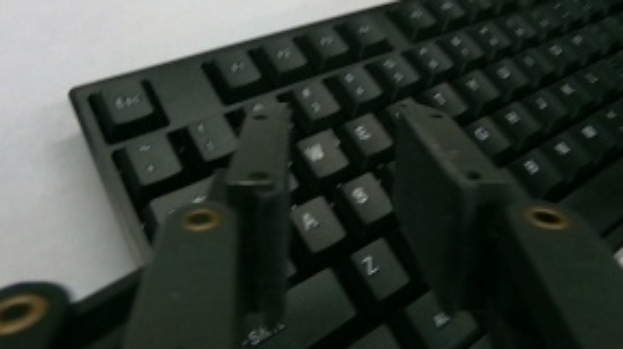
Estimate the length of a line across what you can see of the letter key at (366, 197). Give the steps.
Actual span ≈ 1.4 cm
Opposite edges: (355, 180), (380, 218)
Span in the image = √((380 - 355)² + (218 - 180)²) = 45 px
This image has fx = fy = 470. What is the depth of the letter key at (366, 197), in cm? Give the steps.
Distance = focal length × actual span / span in the image = 470 × 1.4 / 45 = 14.6 cm
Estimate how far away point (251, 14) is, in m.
0.205
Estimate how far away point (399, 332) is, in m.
0.128
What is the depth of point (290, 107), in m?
0.163
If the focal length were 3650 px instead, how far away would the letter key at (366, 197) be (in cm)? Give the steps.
Distance = focal length × actual span / span in the image = 3650 × 1.4 / 45 = 113.6 cm
